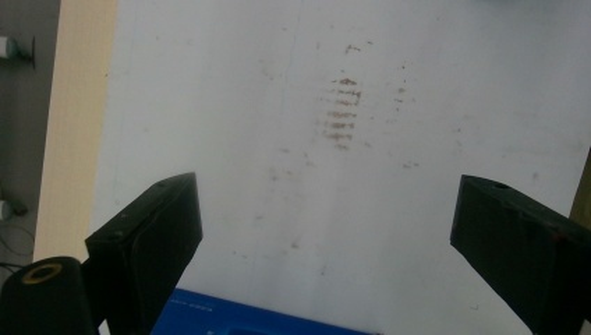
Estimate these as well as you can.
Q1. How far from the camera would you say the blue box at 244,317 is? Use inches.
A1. The depth is 13 in.

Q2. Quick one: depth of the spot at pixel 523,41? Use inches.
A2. It's about 11 in away.

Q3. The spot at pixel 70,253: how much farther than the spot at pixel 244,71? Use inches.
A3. The spot at pixel 70,253 is farther by 2 in.

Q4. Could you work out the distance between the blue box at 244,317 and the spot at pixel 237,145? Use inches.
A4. Approximately 7 in.

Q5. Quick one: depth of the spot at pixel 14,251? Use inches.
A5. Maybe 44 in.

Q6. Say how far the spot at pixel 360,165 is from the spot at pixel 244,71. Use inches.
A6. About 6 in.

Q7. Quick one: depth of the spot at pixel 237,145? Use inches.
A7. Estimated at 13 in.

